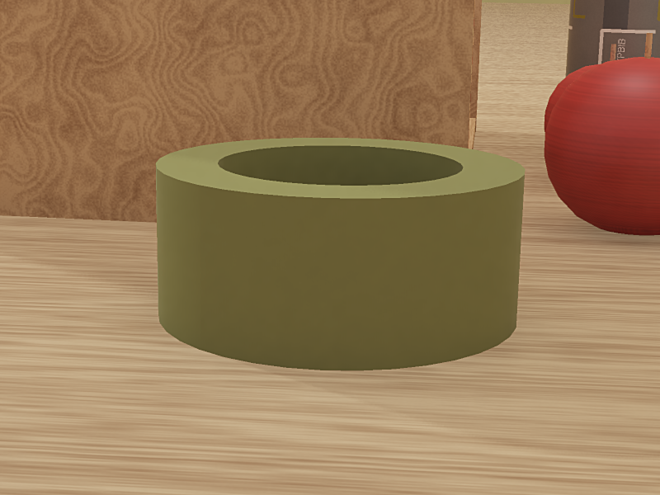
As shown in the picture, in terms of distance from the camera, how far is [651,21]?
0.650 meters

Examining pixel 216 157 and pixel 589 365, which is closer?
pixel 589 365

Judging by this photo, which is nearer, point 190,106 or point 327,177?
point 327,177

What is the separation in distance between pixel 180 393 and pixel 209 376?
1.4 centimetres

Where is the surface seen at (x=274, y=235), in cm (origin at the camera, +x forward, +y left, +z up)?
(31.9, 1.5, 0.3)

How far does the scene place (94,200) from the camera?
1.664 ft

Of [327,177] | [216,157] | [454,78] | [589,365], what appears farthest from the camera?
[454,78]

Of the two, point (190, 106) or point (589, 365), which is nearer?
point (589, 365)

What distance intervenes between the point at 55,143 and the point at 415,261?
0.235m

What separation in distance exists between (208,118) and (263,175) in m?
0.103

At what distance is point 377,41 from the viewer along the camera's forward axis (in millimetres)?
476

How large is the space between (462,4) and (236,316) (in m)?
0.197

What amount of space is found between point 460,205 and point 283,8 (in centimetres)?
18.4

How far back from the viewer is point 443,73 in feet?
1.559

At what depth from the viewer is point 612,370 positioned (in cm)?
32.9

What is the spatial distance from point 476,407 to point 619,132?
0.645 ft

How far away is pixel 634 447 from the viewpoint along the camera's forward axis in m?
0.276

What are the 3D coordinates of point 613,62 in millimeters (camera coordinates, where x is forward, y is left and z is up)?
(485, -116, 76)

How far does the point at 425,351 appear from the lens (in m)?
0.328

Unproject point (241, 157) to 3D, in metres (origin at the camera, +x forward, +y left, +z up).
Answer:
(0.388, 0.029, 0.030)

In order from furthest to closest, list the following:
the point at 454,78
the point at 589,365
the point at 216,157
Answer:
the point at 454,78
the point at 216,157
the point at 589,365

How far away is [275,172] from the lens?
401mm

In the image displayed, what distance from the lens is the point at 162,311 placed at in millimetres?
359
